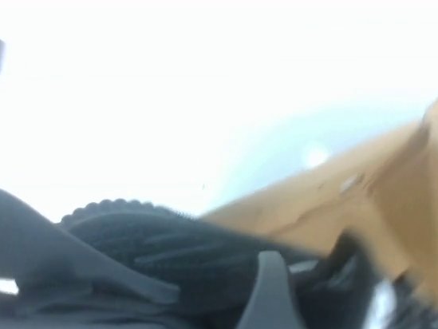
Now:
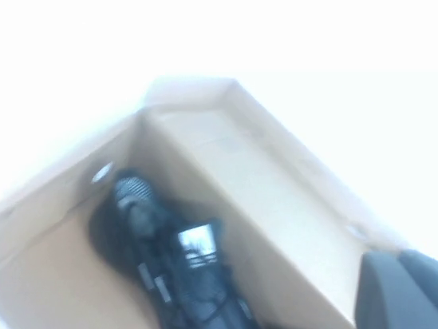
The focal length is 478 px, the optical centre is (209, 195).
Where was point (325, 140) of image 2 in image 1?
out of view
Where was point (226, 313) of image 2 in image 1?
out of view
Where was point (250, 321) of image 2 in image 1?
out of view
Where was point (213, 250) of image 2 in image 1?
out of view
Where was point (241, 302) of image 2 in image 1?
out of view
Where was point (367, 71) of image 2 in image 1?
out of view
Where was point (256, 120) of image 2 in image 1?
out of view
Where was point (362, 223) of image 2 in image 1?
out of view
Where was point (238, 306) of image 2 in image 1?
out of view
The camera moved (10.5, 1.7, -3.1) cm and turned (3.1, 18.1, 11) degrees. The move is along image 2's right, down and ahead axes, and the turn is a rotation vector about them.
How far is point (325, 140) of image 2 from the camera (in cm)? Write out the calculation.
Same point in image 1: out of view, so can't triangulate
Depth by eye ≈ 69.0 cm
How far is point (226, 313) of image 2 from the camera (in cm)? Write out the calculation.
Same point in image 1: out of view, so can't triangulate
Depth by eye ≈ 47.0 cm
